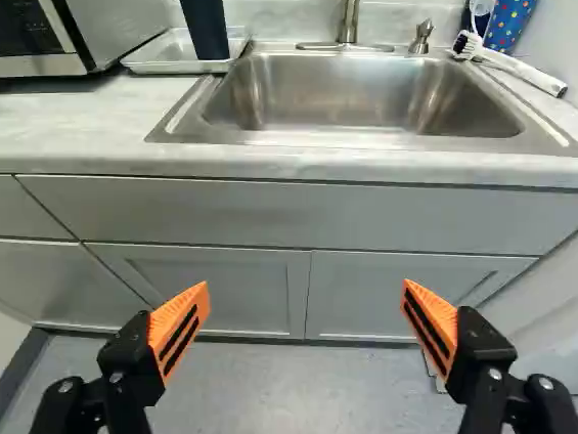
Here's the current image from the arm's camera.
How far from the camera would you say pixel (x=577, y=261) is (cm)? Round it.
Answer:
Close to 40 cm.
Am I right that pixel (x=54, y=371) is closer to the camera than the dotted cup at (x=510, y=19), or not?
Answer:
No
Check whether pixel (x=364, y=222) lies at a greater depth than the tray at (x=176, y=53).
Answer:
No
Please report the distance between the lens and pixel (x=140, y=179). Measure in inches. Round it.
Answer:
About 14 in.
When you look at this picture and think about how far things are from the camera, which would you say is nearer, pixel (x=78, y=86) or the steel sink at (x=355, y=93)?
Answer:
Pixel (x=78, y=86) sits closer.
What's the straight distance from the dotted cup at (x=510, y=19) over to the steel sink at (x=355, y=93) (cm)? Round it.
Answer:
I get 38 cm.
